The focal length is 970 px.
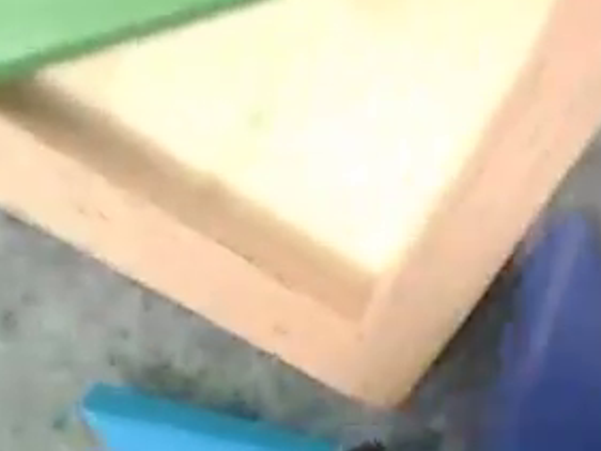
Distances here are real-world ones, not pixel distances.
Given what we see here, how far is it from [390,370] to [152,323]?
32 mm

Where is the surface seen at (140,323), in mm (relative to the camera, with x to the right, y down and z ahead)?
(-20, 13, 126)

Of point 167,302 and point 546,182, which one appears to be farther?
point 167,302

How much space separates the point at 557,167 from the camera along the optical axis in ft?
0.336

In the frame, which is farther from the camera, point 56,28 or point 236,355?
point 236,355

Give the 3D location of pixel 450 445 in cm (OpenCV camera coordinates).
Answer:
(1.9, 2.9, 12.5)

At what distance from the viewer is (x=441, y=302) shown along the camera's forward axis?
0.358 ft

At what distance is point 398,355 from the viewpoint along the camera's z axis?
11.2 cm

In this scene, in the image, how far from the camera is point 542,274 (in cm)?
10.7

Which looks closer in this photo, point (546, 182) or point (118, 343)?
point (546, 182)

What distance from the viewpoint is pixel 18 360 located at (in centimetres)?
13.1

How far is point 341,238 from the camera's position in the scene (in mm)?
113

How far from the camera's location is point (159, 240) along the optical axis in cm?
11.1

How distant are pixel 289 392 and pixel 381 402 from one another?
16 mm

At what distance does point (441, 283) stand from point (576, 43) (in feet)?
0.097

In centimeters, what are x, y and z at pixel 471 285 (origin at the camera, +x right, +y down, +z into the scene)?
(1.9, 0.7, 10.8)

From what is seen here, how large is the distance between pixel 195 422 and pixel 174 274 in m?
0.024

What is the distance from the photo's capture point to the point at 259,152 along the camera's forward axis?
112 mm

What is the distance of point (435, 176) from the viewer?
108 mm

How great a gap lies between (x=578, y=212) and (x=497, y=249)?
0.011m
